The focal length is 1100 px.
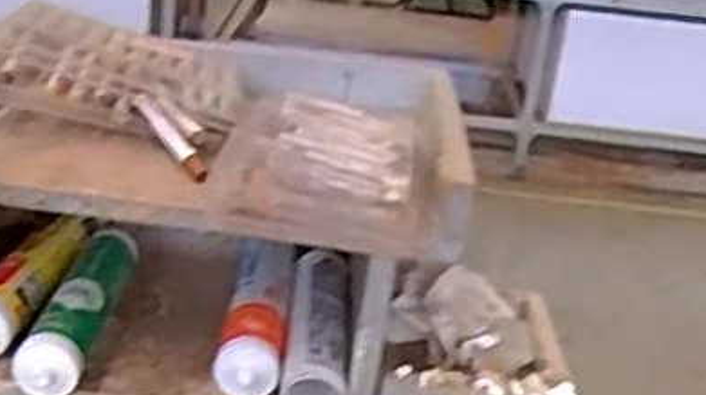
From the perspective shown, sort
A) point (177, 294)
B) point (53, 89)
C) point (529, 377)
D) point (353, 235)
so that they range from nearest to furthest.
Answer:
point (353, 235), point (529, 377), point (53, 89), point (177, 294)

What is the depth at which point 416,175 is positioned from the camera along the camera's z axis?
2.690 ft

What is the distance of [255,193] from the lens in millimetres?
761

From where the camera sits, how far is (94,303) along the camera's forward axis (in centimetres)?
90.4

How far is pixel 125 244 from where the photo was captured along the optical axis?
3.325 ft

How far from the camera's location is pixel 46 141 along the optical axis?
0.891 m

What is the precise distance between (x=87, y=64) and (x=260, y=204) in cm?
28.1

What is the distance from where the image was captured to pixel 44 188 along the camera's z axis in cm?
79.2

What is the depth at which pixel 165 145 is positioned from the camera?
86.8cm

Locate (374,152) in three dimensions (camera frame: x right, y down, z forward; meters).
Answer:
(0.016, -0.034, 0.824)

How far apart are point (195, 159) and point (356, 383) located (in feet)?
0.669

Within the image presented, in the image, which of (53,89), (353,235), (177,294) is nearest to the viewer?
(353,235)

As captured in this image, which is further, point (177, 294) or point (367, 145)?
point (177, 294)

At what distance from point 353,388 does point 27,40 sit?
16.53 inches

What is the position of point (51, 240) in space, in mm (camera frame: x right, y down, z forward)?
(-269, 39, 974)

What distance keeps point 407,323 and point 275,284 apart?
117mm

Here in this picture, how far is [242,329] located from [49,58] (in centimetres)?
28.4

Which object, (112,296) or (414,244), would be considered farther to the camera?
(112,296)

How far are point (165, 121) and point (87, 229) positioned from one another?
0.197 meters

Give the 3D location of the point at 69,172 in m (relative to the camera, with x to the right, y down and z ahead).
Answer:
(-0.214, -0.019, 0.824)

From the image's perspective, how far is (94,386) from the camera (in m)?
0.832

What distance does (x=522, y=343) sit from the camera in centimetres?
91.6

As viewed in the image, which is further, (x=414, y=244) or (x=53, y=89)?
(x=53, y=89)
